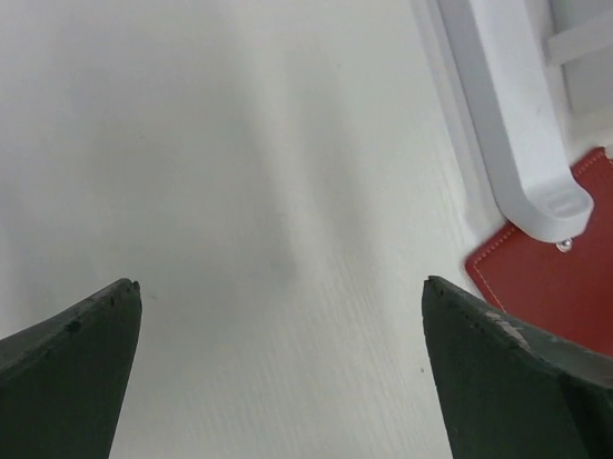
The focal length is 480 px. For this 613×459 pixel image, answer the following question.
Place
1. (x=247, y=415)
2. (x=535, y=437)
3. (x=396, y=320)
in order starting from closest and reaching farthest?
1. (x=535, y=437)
2. (x=247, y=415)
3. (x=396, y=320)

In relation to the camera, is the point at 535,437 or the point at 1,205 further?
the point at 1,205

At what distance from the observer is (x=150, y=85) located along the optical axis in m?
0.184

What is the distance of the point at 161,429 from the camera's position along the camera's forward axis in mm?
183

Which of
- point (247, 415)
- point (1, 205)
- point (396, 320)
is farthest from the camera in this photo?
point (396, 320)

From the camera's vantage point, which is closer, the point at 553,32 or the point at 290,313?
the point at 290,313

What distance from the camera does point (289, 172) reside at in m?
0.200

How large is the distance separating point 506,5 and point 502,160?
6.8cm

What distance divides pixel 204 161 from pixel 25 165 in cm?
6.5

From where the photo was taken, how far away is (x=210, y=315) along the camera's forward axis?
190 millimetres

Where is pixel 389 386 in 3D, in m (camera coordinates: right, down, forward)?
(0.036, 0.069, 0.213)

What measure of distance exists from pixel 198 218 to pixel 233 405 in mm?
76

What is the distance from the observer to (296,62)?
20.2 cm

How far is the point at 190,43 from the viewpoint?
7.44 inches

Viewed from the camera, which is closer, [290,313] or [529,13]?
[290,313]

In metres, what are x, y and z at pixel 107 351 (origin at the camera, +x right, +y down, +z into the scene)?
(-0.050, 0.031, 0.118)

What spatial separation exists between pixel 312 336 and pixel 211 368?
0.043 m

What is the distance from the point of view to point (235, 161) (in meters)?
0.194

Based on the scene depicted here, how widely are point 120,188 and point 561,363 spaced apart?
0.155 meters

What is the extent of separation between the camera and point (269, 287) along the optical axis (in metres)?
0.197

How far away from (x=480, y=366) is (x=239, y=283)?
4.33 inches

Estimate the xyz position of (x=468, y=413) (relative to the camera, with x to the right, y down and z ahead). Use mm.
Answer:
(37, 43, 112)

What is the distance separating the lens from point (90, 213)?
0.580 feet
